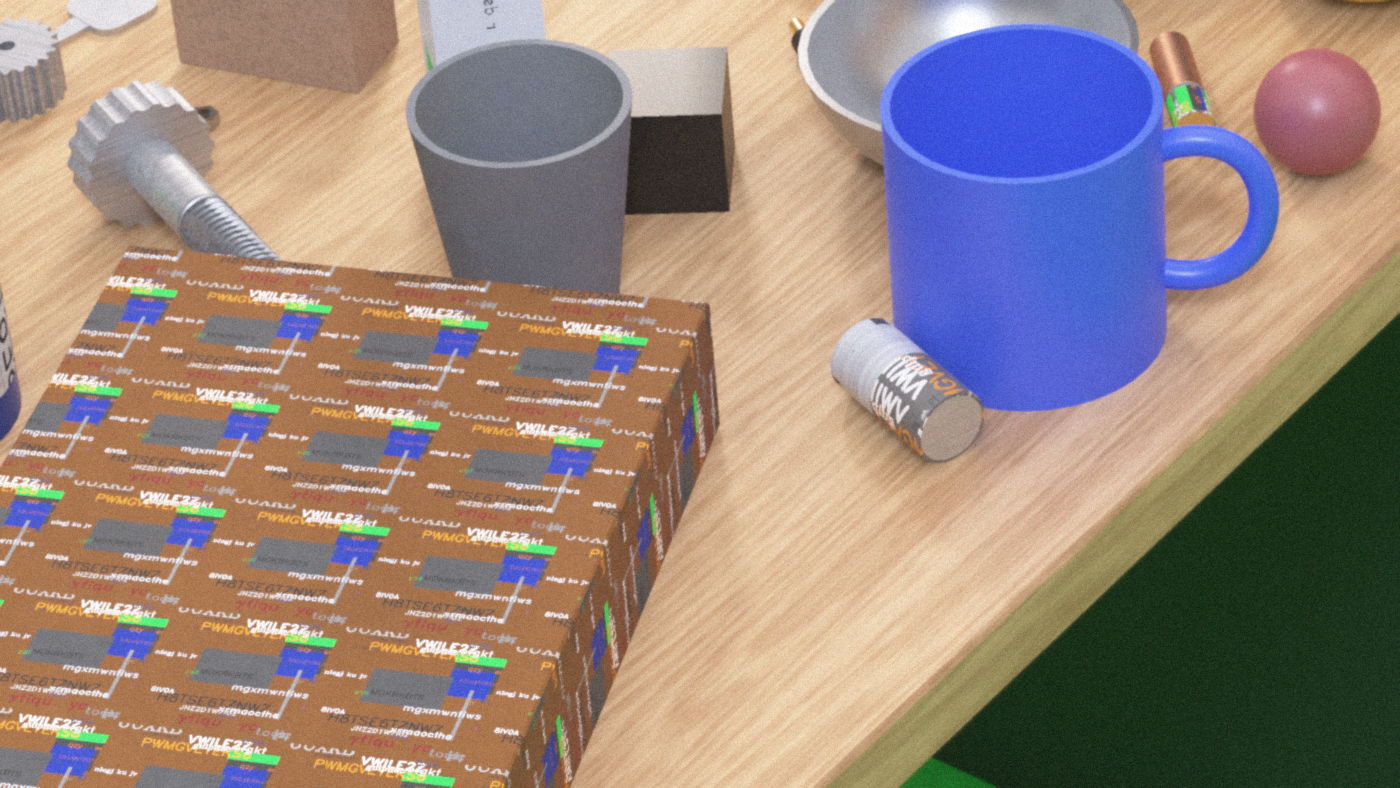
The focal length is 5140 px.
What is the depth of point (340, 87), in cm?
182.4
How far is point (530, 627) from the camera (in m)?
1.505
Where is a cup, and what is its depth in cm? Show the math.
Location: (527, 162)
Edge pixels: (507, 282), (523, 39)
Size in the image = √((523 − 507)² + (282 − 39)²) = 244 px
Real size ≈ 8.4 cm
Distance from the camera = focal length × real size ÷ size in the image = 5140 × 8.4 ÷ 244 = 177.0 cm
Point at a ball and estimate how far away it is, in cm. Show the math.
Location: (1317, 111)
Edge pixels: (1254, 111), (1380, 111)
Size in the image = 1380 − 1254 = 126 px
Real size ≈ 4.2 cm
Distance from the camera = focal length × real size ÷ size in the image = 5140 × 4.2 ÷ 126 = 171.3 cm
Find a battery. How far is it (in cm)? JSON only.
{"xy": [1180, 80], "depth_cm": 176.9}
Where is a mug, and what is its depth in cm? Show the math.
Location: (1050, 246)
Edge pixels: (894, 74), (1166, 319)
Size in the image = √((1166 − 894)² + (319 − 74)²) = 366 px
Real size ≈ 11.9 cm
Distance from the camera = focal length × real size ÷ size in the image = 5140 × 11.9 ÷ 366 = 167.1 cm
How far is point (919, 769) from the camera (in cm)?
253.3
